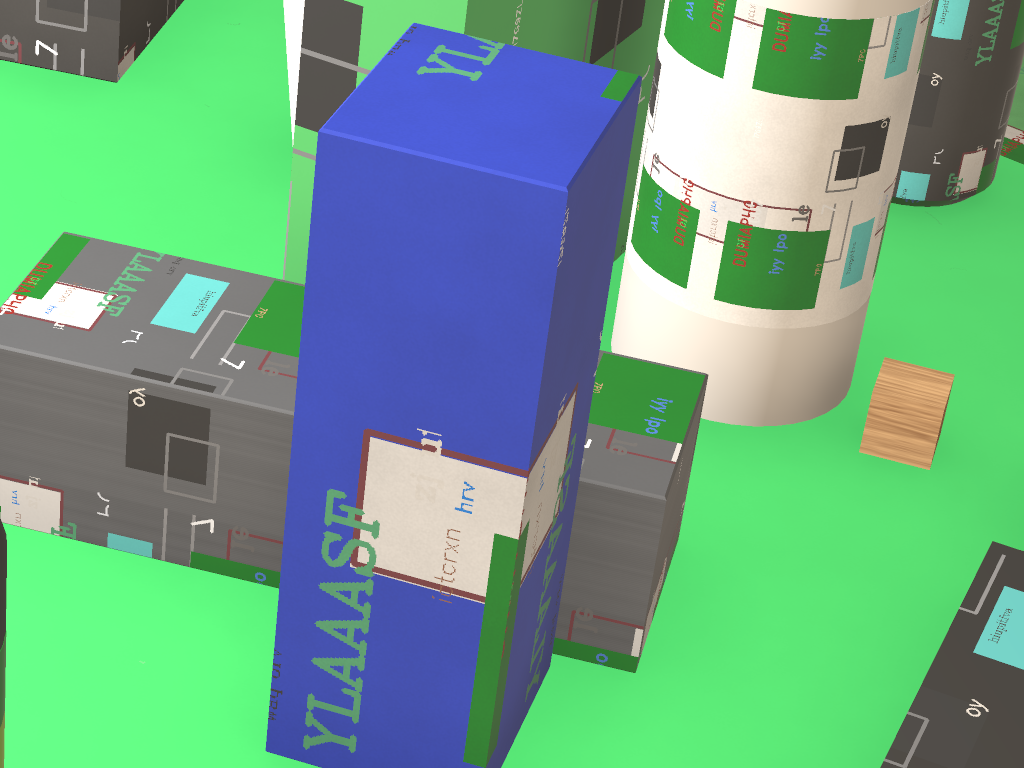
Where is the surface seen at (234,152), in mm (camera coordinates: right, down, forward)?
(-110, -92, 1036)

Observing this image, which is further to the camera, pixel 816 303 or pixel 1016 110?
pixel 1016 110

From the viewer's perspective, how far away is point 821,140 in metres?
0.850

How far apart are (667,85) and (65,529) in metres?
0.247

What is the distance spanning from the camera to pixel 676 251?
0.885 meters

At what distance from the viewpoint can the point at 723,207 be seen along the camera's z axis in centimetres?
86.7

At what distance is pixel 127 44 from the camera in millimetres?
1078

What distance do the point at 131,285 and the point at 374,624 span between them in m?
0.171

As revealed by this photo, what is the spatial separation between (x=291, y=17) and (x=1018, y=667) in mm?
398

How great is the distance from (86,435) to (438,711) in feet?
0.499

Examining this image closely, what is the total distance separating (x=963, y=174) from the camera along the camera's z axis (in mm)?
1056

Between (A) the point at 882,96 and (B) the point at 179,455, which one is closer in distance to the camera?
(B) the point at 179,455

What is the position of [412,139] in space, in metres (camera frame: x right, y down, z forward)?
(-0.024, -0.059, 0.630)

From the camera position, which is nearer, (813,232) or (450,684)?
(450,684)

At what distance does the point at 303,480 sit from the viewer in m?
0.682

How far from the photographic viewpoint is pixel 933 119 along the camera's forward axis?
3.405 feet

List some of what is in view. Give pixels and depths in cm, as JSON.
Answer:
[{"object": "box", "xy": [443, 398], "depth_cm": 65.6}]

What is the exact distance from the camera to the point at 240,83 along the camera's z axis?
1089mm
